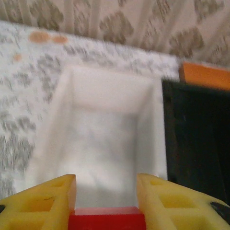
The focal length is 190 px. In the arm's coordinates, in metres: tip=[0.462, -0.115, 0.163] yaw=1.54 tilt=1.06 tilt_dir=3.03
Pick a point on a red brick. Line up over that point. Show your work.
Red brick: at (107, 219)
Going straight down, the gripper lands at: (89, 215)
Error right in the picture ≈ -0.001 m
Error up in the picture ≈ -0.017 m
Picture right, in the arm's axes = (cos(yaw), sin(yaw)) = (cos(1.54), sin(1.54)) = (0.031, 1.000)
Picture up, in the arm's axes = (-sin(yaw), cos(yaw)) = (-1.000, 0.031)
Move = error right × picture right + error up × picture up = -0.001 × (0.031, 1.000) + (-0.017) × (-1.000, 0.031) = (0.017, -0.002) m
Goal = tip + move = (0.462, -0.115) + (0.017, -0.002) = (0.479, -0.117) m
Distance to move = √(0.017² + (-0.002)²) = 0.017 m
Lined up before moving (within 0.02 m)? 0.017 < 0.02, so yes
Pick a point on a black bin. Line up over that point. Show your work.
Black bin: at (207, 144)
Going straight down, the gripper lands at: (89, 215)
Error right in the picture ≈ 0.171 m
Error up in the picture ≈ 0.093 m
Picture right, in the arm's axes = (cos(yaw), sin(yaw)) = (cos(1.54), sin(1.54)) = (0.031, 1.000)
Picture up, in the arm's axes = (-sin(yaw), cos(yaw)) = (-1.000, 0.031)
Move = error right × picture right + error up × picture up = 0.171 × (0.031, 1.000) + 0.093 × (-1.000, 0.031) = (-0.088, 0.174) m
Goal = tip + move = (0.462, -0.115) + (-0.088, 0.174) = (0.374, 0.059) m
Distance to move = √((-0.088)² + 0.174²) = 0.195 m
Lined up before moving (within 0.02 m)? 0.195 ≥ 0.02, so no
